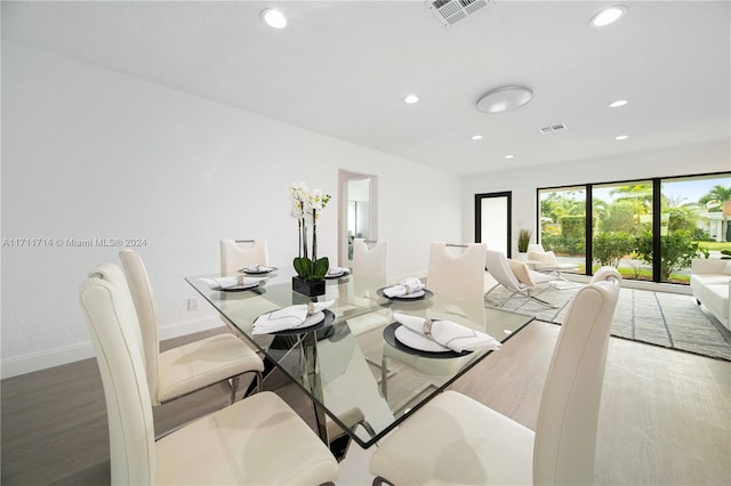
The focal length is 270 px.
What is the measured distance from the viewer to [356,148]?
452 centimetres

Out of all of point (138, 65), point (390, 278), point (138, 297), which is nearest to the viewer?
point (138, 297)

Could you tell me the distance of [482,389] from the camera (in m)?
1.91

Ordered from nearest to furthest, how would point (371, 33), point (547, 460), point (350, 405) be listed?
point (547, 460) < point (350, 405) < point (371, 33)

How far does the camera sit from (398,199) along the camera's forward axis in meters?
5.35

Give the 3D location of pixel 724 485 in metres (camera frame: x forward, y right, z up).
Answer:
(1.20, 1.58, -1.07)

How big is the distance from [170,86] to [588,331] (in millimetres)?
3595

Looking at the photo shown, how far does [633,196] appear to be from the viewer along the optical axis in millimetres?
5191

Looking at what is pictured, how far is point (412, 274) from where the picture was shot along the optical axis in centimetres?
573

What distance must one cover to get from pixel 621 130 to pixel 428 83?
328 cm

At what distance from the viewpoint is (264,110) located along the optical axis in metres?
3.18

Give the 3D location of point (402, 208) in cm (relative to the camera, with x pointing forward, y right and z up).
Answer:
(546, 75, 70)

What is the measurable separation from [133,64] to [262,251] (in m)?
1.91

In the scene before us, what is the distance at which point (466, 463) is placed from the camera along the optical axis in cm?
73

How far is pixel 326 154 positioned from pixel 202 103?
164 cm

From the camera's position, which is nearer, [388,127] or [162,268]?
[162,268]

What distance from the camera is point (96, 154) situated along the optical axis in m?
2.33

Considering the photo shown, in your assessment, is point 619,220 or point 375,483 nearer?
point 375,483

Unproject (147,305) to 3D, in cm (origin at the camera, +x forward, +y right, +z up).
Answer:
(118, -95, -27)

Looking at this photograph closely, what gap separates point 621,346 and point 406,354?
2862mm

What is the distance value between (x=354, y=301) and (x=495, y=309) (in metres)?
0.77

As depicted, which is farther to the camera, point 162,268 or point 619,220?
point 619,220

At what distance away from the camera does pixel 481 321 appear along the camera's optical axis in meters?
1.28
